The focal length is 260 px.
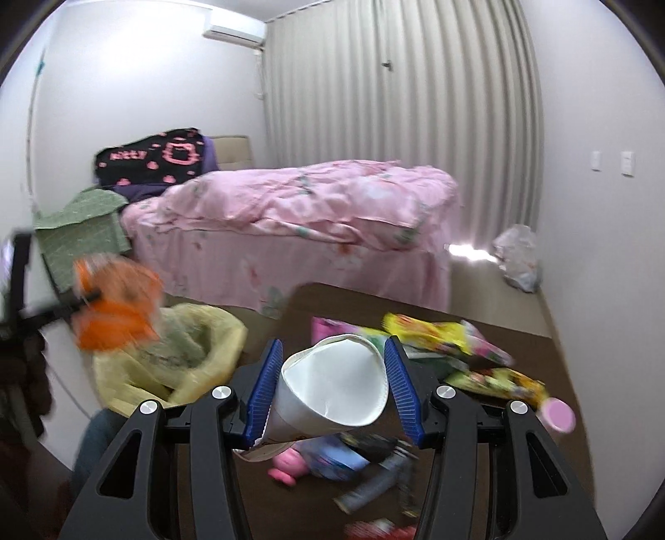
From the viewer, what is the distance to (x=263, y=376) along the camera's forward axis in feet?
0.29

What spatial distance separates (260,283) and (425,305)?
1.526ft

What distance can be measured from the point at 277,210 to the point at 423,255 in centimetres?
39.9

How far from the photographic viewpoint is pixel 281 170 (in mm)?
862

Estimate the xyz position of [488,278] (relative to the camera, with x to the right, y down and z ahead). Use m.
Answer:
(1.138, -0.005, 1.647)

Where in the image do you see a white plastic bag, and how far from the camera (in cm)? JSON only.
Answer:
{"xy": [518, 257], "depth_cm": 142.5}

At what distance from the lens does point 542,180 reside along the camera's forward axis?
1441mm

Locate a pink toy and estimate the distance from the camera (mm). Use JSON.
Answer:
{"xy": [287, 467], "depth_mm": 188}

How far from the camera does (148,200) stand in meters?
1.31

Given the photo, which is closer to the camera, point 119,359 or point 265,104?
point 119,359

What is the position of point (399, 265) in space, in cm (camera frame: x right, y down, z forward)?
(13.7, -2.9, 52.1)

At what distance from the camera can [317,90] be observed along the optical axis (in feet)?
6.83

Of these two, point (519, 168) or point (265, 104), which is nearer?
point (519, 168)

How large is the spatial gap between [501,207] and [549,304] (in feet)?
3.23

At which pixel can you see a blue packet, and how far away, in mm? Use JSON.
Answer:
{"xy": [333, 457], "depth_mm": 199}

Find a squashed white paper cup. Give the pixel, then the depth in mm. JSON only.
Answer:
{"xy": [337, 386], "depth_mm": 101}

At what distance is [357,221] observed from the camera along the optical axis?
53.0 centimetres

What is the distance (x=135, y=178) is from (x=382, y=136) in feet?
6.85

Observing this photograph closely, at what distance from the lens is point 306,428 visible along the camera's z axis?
0.09 meters

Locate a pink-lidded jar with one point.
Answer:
[559,413]

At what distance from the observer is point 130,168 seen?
4.287ft

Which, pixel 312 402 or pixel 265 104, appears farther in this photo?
pixel 265 104

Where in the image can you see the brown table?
[572, 458]
